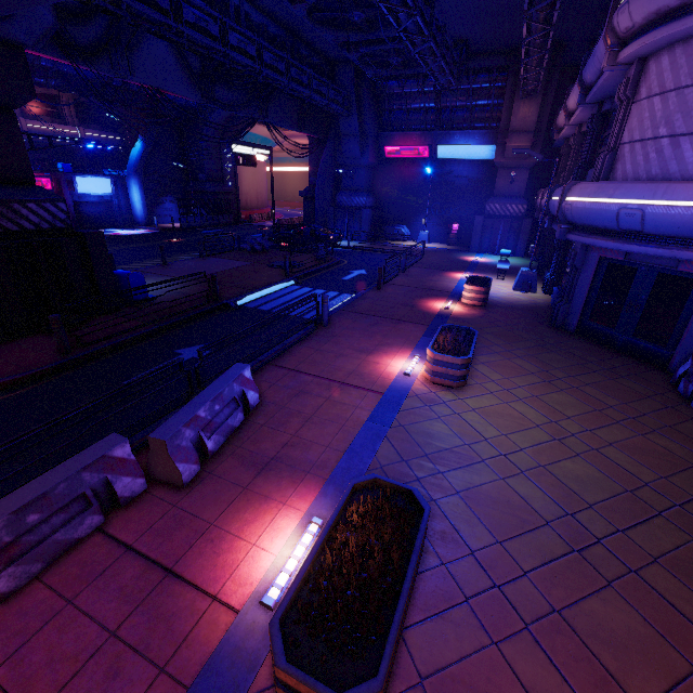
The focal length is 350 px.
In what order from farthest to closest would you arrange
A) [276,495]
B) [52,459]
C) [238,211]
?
[238,211]
[52,459]
[276,495]

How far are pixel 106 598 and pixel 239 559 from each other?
1426 mm

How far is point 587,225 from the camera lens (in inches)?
399

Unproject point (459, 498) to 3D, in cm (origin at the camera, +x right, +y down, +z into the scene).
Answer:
(173, 232, 529)

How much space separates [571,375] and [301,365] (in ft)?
23.3

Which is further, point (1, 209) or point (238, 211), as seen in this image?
point (238, 211)

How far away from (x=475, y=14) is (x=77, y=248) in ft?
71.5

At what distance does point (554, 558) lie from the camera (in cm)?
447

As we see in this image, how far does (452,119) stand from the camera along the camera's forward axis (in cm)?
2761

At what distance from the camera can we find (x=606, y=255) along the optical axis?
1066 centimetres

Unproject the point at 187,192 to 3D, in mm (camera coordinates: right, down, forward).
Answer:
(-18327, -17826, 40031)

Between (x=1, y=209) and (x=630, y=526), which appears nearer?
(x=630, y=526)

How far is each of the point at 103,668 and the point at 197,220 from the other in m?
40.5

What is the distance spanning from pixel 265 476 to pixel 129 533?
189 cm

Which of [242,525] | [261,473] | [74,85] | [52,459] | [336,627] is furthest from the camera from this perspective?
[74,85]

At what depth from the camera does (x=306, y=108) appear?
87.5 feet

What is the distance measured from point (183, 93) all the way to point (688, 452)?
23963 mm

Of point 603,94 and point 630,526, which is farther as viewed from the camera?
point 603,94

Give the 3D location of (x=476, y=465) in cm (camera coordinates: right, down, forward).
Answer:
(224, 204, 596)

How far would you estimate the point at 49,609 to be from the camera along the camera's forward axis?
12.3ft

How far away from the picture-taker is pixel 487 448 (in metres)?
6.35

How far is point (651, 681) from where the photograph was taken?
3359 millimetres

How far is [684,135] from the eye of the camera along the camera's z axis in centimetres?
818
